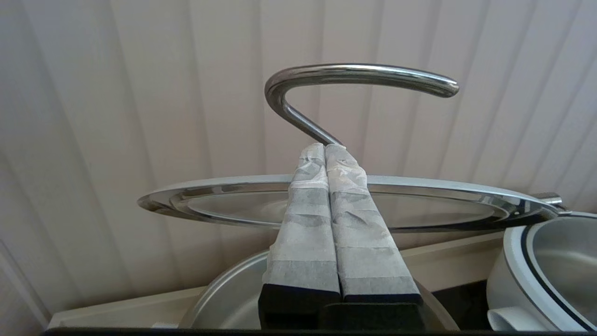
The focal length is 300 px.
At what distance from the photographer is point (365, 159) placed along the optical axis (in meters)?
0.469

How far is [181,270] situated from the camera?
19.41 inches

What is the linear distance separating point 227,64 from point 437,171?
0.374m

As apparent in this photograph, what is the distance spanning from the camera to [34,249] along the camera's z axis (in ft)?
1.388

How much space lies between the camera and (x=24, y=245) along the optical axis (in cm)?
41.7

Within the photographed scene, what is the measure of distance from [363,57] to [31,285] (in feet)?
1.876

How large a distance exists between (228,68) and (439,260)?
0.486 m

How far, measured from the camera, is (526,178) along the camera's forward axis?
0.552 meters

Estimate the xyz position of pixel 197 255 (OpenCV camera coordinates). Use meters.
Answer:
(-0.161, 0.134, 0.486)

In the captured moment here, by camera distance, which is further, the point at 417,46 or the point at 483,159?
the point at 483,159

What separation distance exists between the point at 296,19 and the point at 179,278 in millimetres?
426

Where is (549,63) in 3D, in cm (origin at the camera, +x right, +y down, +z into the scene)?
(36.1, -15.6, 43.9)

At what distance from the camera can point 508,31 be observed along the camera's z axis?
15.83 inches

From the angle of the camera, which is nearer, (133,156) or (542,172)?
(133,156)

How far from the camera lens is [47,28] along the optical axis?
0.984 ft

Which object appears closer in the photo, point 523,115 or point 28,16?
point 28,16

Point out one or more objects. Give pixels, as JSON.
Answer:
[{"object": "lid", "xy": [419, 205]}, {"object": "handle", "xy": [355, 75]}]

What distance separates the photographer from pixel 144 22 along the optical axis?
1.028ft
